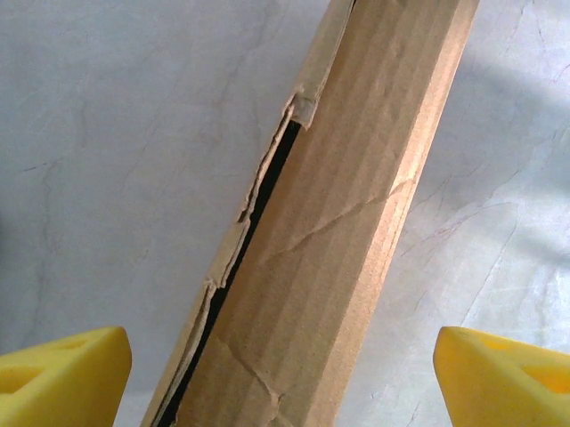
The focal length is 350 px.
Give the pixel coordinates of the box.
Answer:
(347, 223)

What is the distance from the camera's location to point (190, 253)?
272 mm

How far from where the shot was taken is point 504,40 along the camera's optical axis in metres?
0.325

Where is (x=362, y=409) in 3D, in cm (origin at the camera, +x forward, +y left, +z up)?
(26.1, -6.2, -14.7)

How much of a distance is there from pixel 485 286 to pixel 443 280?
0.120 feet

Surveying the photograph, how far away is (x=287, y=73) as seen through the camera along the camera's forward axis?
0.996 ft

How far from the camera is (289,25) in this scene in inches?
12.28

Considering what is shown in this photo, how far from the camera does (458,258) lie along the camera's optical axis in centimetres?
28.6

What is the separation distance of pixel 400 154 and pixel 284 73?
0.210 m

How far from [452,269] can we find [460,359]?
22.6 centimetres

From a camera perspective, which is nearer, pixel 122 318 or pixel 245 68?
pixel 122 318

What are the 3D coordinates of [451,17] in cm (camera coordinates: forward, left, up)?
(13.4, -6.7, 7.7)

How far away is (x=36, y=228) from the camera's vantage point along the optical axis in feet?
0.874

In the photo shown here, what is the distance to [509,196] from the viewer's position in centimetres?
29.8

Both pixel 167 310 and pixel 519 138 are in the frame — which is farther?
pixel 519 138

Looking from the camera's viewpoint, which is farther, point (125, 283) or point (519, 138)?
point (519, 138)

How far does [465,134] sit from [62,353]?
1.076 ft

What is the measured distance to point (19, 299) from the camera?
257mm
